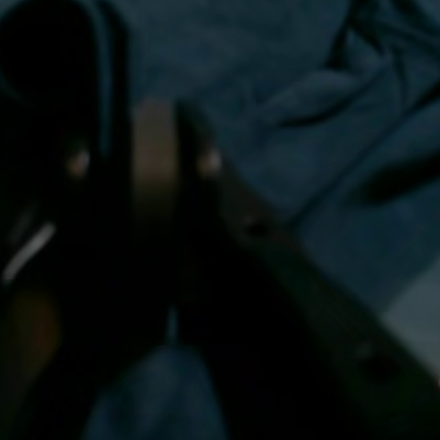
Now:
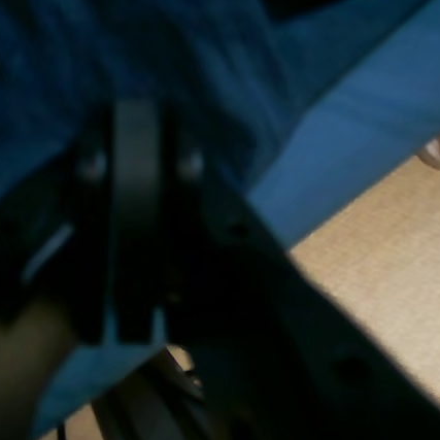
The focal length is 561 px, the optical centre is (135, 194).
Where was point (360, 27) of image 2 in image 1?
out of view
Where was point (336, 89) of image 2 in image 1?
[437, 263]
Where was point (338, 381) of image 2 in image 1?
on the gripper
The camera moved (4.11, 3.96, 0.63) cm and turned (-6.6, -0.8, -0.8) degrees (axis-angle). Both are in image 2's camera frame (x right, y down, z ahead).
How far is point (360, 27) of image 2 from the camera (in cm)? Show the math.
In image 1: out of view, so can't triangulate
Depth ≈ 19.0 cm
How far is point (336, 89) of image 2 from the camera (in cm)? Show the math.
In image 1: (437, 263)
Lens distortion: small
Without the rotation = (437, 263) rotated by (6.6, 0.8, 0.8) degrees = (444, 203)
Shift in y = 203 - 89 = 114 px
Pixels from centre = 203 - 194 = 9 px
Depth = (focal length · move down - pixels from centre · move ahead) / shift = (561 · 3.96 - 9 · 0.63) / 114 = (2221.56 - 5.67) / 114 = 2215.89 / 114 = 19.4 cm
